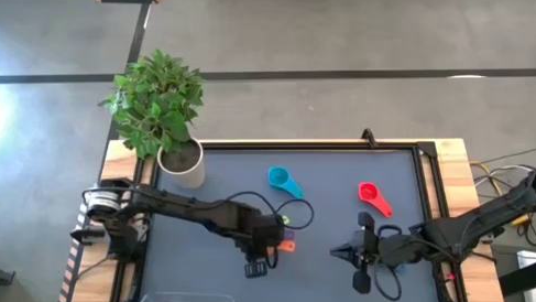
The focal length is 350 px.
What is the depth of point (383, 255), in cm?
76.2
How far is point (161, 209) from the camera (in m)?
0.693
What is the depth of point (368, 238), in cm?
74.2
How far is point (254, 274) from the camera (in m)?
0.880
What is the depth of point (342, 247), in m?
0.832
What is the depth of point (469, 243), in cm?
87.8
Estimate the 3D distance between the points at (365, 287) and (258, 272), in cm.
27.0
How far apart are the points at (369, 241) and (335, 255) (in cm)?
11.7
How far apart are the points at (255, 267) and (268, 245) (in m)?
0.063
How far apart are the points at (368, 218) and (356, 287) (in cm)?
16.6
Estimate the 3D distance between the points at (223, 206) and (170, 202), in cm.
11.6
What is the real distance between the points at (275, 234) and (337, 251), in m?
0.161
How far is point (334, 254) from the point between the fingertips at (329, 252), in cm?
1.8
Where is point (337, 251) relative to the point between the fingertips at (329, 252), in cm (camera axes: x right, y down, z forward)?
1.7, -0.4, -0.8
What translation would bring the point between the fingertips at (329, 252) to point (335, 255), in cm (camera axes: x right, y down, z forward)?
1.0, 0.2, -1.9
